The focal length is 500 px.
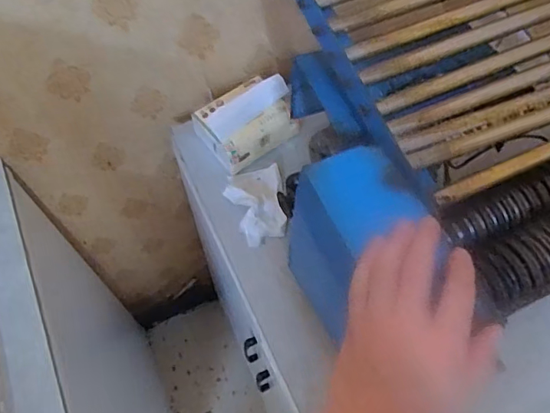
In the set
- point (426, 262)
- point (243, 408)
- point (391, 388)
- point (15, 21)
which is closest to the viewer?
point (391, 388)

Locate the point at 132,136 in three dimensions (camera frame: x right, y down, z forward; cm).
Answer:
(-22.3, -10.9, 76.6)

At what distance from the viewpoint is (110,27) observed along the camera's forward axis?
0.58 m

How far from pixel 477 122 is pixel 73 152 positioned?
56.2cm

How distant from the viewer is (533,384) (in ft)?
1.86

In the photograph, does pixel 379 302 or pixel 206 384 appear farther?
pixel 206 384

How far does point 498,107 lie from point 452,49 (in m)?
0.08

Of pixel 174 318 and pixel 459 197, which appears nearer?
pixel 459 197

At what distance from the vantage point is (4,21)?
0.52m

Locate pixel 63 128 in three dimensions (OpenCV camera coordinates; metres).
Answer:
(-0.298, -0.110, 0.688)

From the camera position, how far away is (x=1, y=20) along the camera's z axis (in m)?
0.51

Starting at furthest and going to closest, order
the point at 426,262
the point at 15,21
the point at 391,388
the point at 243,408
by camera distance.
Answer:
the point at 243,408 → the point at 15,21 → the point at 426,262 → the point at 391,388

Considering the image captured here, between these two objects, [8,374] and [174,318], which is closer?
[8,374]

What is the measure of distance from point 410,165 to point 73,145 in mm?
519

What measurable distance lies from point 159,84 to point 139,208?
336 millimetres

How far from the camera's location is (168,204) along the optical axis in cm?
99.5

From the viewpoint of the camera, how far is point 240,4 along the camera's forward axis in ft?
2.12

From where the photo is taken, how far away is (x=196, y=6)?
0.61 meters

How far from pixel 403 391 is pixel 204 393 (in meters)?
1.19

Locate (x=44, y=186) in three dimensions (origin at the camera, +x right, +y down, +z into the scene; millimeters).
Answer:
(-360, -31, 765)

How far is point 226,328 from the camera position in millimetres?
1427

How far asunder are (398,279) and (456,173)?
0.34 metres

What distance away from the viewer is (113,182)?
841 mm
